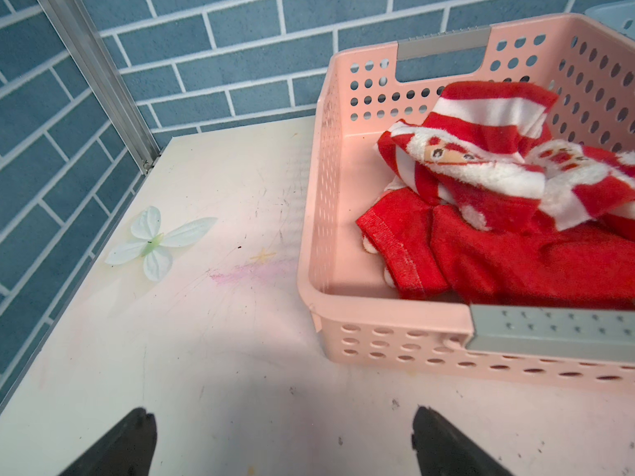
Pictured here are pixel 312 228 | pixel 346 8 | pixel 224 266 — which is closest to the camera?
pixel 312 228

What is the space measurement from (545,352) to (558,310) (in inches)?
0.58

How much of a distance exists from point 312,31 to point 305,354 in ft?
1.154

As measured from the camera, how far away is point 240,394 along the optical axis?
170 mm

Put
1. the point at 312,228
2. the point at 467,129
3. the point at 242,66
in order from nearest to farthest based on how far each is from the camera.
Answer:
the point at 312,228, the point at 467,129, the point at 242,66

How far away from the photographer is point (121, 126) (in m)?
0.389

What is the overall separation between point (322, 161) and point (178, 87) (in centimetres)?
32.1

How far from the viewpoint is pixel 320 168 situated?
0.189 m

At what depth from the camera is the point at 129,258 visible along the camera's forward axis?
258 millimetres

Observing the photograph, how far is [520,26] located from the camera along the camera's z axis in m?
0.282

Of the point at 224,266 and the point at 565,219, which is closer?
the point at 565,219

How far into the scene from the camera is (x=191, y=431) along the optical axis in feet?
0.517

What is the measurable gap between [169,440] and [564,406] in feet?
0.731

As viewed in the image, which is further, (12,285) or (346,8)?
(346,8)

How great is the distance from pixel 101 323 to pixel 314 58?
1.220 ft

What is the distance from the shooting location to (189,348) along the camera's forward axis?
193 mm

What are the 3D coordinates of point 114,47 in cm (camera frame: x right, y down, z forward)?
(-27.5, -23.9, 35.3)

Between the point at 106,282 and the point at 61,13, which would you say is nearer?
the point at 106,282

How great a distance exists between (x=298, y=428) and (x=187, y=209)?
0.784 ft

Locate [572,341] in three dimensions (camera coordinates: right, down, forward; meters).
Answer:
(0.082, 0.032, 0.099)

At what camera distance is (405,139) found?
0.193m

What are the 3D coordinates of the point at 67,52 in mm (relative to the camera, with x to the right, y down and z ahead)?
(-313, -217, 320)

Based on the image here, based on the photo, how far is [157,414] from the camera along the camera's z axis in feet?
0.541
